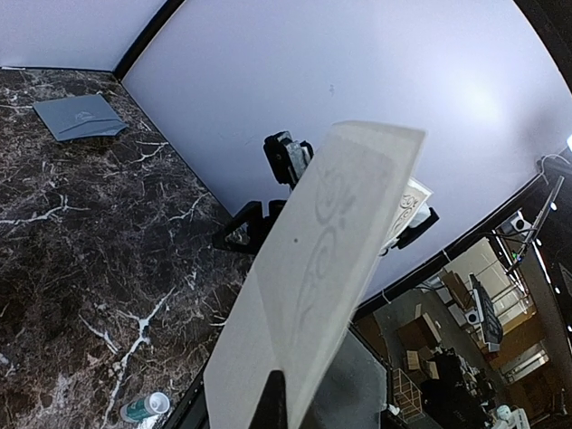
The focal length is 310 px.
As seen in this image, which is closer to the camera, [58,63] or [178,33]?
[58,63]

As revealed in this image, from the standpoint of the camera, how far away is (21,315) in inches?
10.13

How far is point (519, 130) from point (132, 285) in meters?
0.900

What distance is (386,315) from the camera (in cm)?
348.5

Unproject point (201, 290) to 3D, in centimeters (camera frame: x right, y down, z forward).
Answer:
(-15.2, 13.8, 53.6)

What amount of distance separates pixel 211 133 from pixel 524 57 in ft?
2.814

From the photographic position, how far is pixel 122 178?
545 millimetres

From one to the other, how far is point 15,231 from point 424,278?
2.890 feet

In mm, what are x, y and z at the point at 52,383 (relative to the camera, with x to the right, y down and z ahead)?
(-260, 189, 243)

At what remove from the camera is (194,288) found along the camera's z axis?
52.6cm

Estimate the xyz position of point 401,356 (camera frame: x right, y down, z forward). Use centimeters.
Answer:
(130.9, 159.1, 309.7)

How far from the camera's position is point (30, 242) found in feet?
1.049

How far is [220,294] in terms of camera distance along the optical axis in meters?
0.571

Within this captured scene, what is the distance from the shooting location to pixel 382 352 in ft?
6.044

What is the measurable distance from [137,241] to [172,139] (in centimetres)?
44.3

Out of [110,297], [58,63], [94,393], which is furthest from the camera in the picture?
[58,63]

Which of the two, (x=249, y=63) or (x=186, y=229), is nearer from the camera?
(x=186, y=229)

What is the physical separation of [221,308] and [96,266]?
0.242 m

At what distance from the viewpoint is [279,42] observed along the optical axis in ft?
2.280

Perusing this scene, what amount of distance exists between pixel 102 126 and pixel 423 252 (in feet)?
2.740

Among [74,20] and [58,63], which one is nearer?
[74,20]

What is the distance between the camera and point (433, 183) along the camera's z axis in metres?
0.707

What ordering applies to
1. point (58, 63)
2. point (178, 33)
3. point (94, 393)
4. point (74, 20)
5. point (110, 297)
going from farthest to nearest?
point (178, 33)
point (58, 63)
point (74, 20)
point (110, 297)
point (94, 393)
